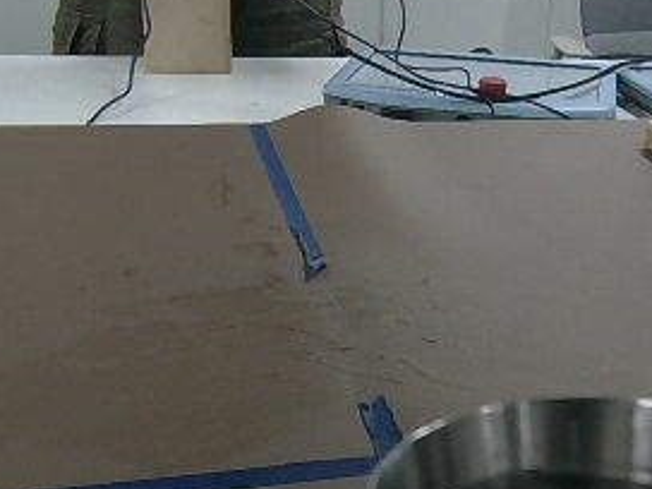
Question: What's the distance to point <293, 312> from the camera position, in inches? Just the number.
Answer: 18.0

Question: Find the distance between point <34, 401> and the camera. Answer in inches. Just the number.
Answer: 15.3

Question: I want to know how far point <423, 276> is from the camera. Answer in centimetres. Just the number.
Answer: 49.2

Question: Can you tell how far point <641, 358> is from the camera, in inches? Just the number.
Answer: 16.4

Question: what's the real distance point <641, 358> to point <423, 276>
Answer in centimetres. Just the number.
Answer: 11.2

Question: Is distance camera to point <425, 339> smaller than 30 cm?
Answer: no

